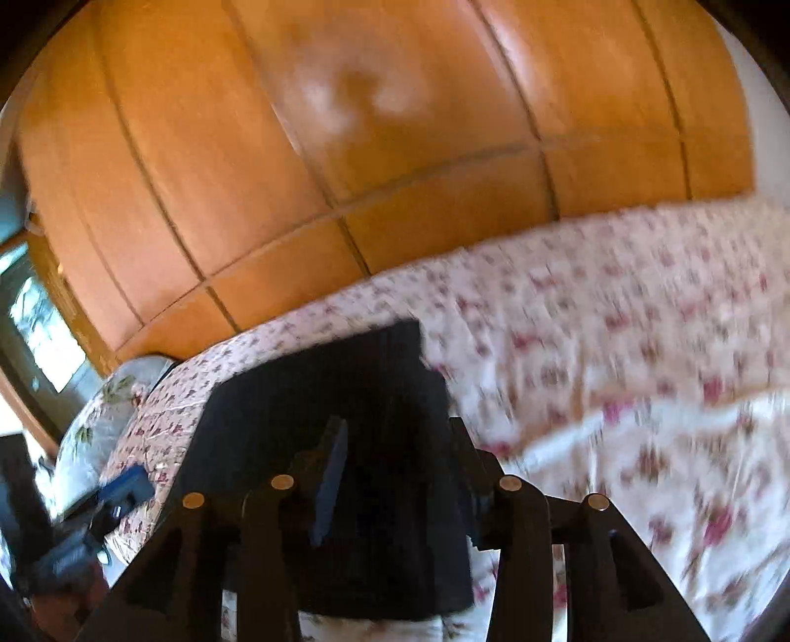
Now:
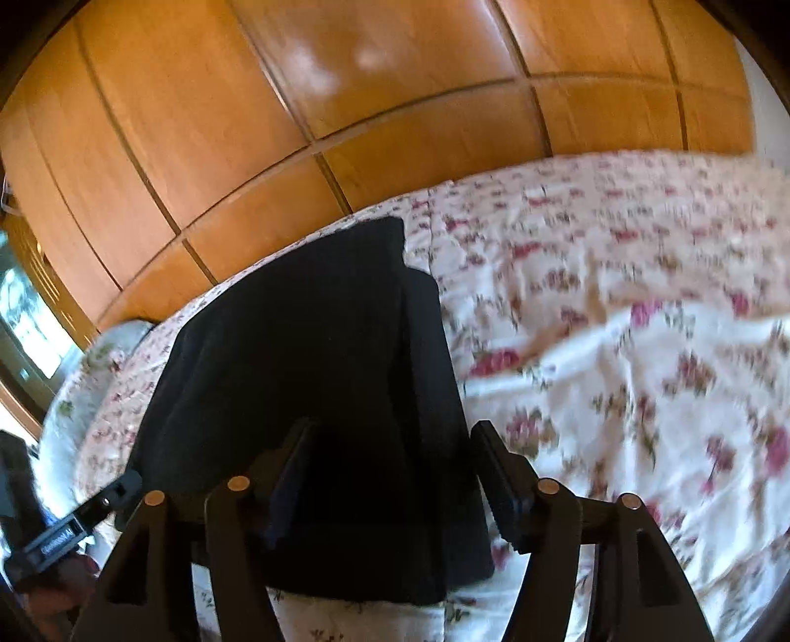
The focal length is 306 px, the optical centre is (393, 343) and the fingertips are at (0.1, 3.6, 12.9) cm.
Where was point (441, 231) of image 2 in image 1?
[454, 313]
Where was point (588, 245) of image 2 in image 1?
[581, 336]
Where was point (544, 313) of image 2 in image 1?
[534, 409]
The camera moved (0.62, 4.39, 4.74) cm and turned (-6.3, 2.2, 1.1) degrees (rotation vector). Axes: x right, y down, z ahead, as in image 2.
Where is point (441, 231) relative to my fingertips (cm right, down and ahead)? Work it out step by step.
In image 1: (454, 313)
Lens distortion: too large to triangulate
Depth by eye ~ 31.0 cm
Right of the camera ~ 5.2 cm
Down from the camera ~ -12.1 cm
From the fingertips = (right, down, depth) - fingertips = (5.2, -12.1, 31.0) - (0.1, 3.6, 12.9) = (5.1, -15.7, 18.1) cm
Is that point where the fingertips would close? no
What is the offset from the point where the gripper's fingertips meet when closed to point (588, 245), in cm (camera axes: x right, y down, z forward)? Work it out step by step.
In image 1: (581, 336)
Lens distortion: too large to triangulate
Depth by eye ~ 20.2 cm
Right of the camera ~ 16.0 cm
Down from the camera ~ -8.1 cm
From the fingertips = (right, down, depth) - fingertips = (16.0, -8.1, 20.2) - (0.1, 3.6, 12.9) = (15.9, -11.7, 7.3) cm
Is that point where the fingertips would close? no
